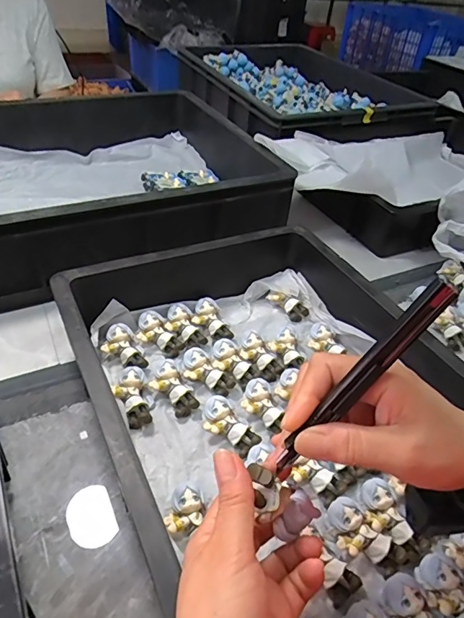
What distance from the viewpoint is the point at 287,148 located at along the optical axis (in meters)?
0.748

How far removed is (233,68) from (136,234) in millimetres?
829

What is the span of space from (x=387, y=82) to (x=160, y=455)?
3.178 feet

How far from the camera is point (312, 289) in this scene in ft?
1.883

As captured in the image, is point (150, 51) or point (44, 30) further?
point (150, 51)

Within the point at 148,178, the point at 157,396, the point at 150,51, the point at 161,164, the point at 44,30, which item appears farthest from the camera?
the point at 150,51

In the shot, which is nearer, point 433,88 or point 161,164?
point 161,164

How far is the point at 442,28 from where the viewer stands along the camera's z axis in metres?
1.654

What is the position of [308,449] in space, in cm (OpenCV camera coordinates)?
(4.2, 7.8, 24.5)

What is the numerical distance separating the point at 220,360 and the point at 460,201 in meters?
0.440

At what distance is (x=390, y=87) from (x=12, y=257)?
0.899m

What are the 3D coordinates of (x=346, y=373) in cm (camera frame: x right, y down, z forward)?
(6.5, 3.6, 25.1)

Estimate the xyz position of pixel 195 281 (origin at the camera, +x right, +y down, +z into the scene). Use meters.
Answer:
(-0.051, -0.039, 0.625)

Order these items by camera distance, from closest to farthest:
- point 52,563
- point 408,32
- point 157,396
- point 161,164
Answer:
point 52,563, point 157,396, point 161,164, point 408,32

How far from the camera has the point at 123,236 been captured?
1.916 feet

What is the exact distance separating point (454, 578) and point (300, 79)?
1184mm

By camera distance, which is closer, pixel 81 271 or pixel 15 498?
pixel 15 498

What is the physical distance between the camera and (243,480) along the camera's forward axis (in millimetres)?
248

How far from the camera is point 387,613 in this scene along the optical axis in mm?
320

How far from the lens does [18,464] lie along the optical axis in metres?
0.400

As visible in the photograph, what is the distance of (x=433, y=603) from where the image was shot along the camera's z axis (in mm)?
319

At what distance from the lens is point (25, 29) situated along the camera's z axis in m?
1.059

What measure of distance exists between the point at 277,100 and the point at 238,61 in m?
0.240
